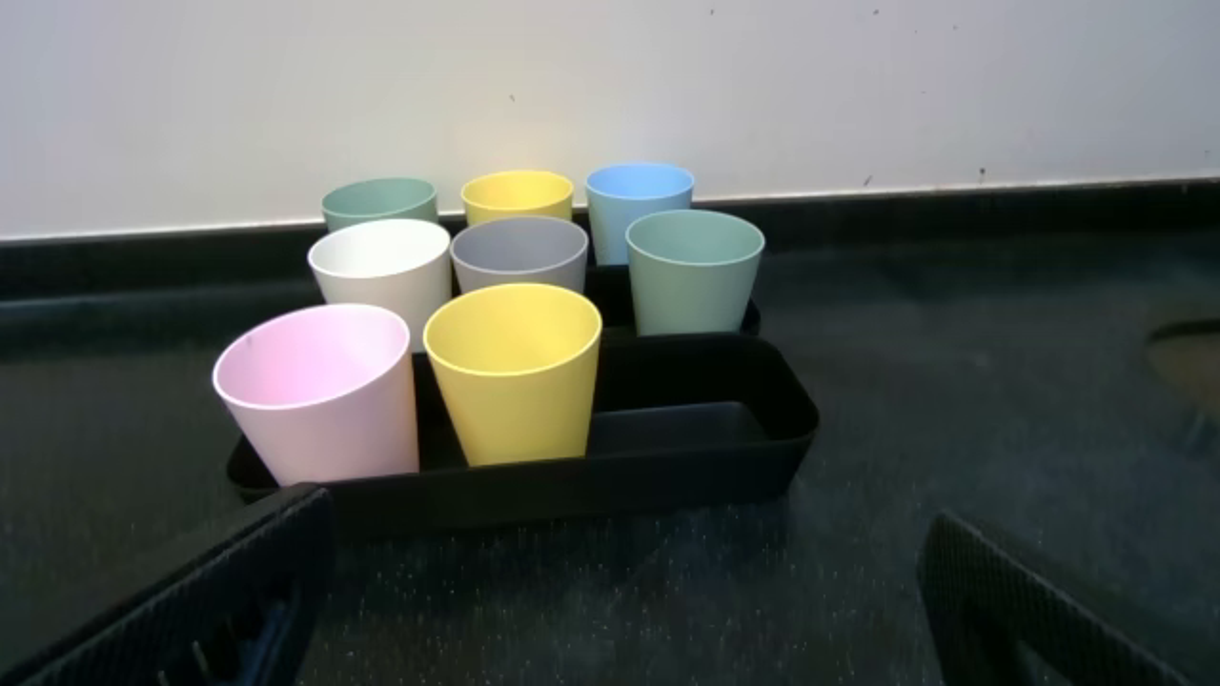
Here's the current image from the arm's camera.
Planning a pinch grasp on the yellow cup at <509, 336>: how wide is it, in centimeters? 6.2
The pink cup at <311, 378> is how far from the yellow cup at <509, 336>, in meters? 0.090
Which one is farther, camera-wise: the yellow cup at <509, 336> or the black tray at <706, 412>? black tray
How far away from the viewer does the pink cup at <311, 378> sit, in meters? 0.273
